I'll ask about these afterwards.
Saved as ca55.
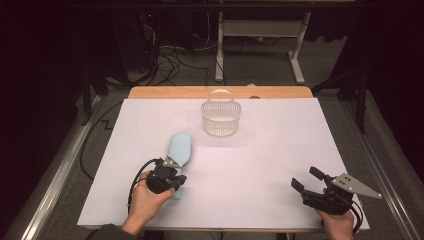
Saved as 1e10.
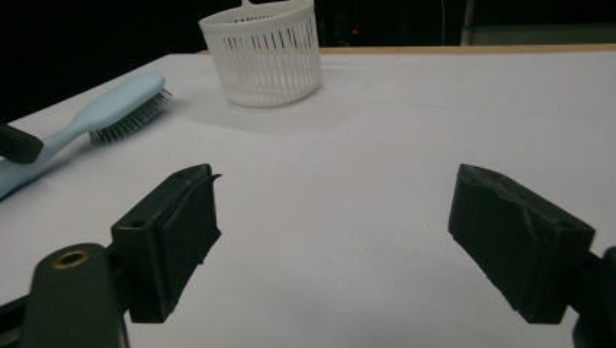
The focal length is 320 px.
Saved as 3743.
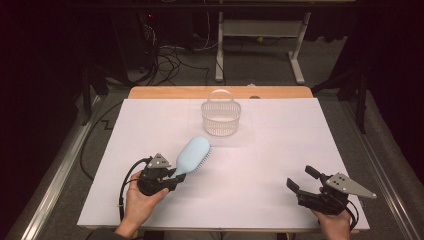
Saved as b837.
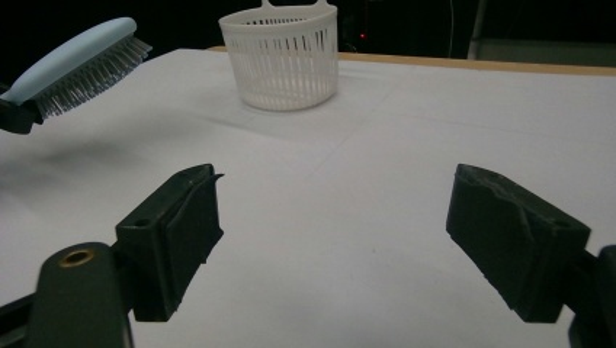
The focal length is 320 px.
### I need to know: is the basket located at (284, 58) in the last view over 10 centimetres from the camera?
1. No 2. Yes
2

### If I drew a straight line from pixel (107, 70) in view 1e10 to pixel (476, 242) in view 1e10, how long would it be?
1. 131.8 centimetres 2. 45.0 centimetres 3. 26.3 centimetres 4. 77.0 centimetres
1

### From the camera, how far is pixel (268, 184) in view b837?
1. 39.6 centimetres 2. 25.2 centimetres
2

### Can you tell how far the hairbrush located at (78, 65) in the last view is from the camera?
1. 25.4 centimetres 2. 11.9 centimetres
1

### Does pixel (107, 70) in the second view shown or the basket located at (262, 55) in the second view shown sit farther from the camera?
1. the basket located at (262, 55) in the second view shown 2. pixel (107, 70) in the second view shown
2

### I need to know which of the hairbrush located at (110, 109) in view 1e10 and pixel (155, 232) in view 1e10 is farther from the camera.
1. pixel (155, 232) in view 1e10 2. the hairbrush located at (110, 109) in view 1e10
2

